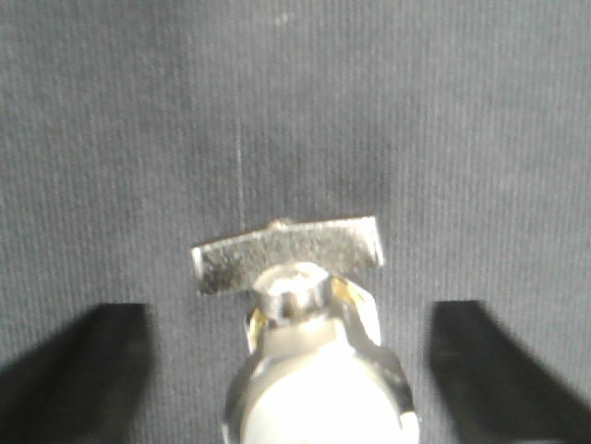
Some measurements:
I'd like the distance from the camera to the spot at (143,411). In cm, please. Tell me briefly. 16.7 centimeters from the camera.
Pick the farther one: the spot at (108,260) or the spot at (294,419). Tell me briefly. The spot at (108,260), by depth.
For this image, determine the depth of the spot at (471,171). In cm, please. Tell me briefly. Estimated at 15.3 centimeters.
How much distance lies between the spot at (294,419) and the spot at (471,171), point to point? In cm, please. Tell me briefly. Close to 10.4 centimeters.
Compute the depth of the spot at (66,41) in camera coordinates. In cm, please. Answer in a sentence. The spot at (66,41) sits about 14.4 centimeters away.
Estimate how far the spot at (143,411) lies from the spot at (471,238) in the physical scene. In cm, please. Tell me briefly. About 13.2 centimeters.
